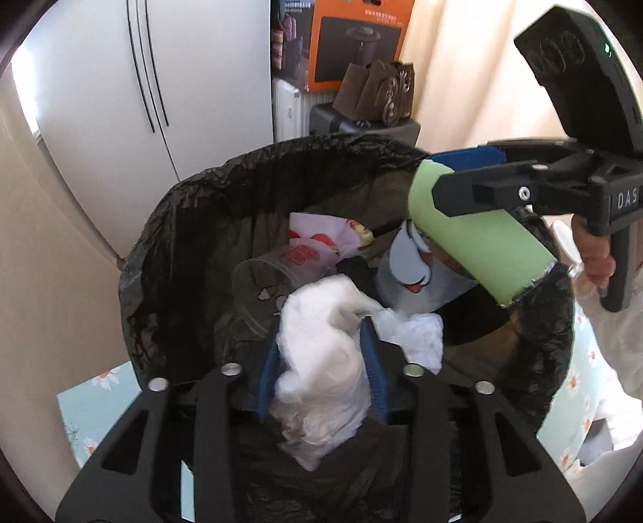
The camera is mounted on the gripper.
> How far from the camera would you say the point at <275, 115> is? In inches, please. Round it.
Around 40 in.
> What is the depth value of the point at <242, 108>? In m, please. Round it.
Around 0.89 m.
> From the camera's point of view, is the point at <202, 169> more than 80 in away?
No.
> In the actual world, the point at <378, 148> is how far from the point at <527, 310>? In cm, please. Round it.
Around 16 cm.
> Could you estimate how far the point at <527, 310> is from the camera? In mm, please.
Around 112 mm.
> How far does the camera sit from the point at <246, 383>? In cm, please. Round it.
Around 7 cm.
